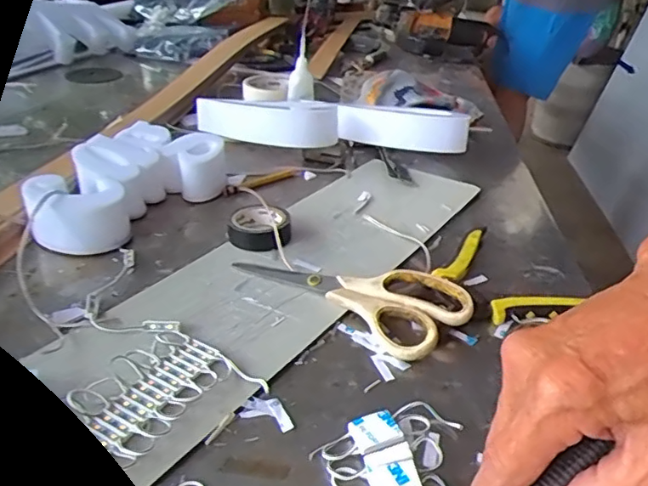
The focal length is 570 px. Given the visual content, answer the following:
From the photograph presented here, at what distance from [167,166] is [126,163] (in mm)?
39

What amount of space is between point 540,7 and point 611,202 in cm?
93.1

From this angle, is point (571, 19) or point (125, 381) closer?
point (125, 381)

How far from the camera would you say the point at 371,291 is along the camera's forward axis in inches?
16.76

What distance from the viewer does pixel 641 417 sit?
0.22 metres

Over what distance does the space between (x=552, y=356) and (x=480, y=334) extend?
191 millimetres

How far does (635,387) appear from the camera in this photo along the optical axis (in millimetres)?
215

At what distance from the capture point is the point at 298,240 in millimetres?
510

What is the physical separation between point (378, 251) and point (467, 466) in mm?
225

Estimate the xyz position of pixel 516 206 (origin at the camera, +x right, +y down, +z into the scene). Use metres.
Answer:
(0.744, -0.140, 2.193)

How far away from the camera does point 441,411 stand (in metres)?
0.35

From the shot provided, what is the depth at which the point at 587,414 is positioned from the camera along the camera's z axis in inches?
8.47

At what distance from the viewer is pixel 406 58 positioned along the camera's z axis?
120.0cm

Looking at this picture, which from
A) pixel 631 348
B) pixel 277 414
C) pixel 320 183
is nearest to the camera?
pixel 631 348

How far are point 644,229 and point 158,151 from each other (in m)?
2.02

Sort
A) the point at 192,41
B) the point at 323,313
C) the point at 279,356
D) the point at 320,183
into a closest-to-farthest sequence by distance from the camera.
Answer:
the point at 279,356 → the point at 323,313 → the point at 320,183 → the point at 192,41

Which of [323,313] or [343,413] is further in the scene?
[323,313]

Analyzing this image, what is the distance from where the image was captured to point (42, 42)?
39.06 inches

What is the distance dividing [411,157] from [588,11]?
55.16 inches

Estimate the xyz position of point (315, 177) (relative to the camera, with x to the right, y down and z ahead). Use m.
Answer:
(-0.009, -0.075, 0.646)

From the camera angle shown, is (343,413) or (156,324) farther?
(156,324)

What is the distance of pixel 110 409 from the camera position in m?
0.33

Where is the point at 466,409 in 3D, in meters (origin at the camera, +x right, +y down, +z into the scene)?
(0.089, 0.104, 0.353)
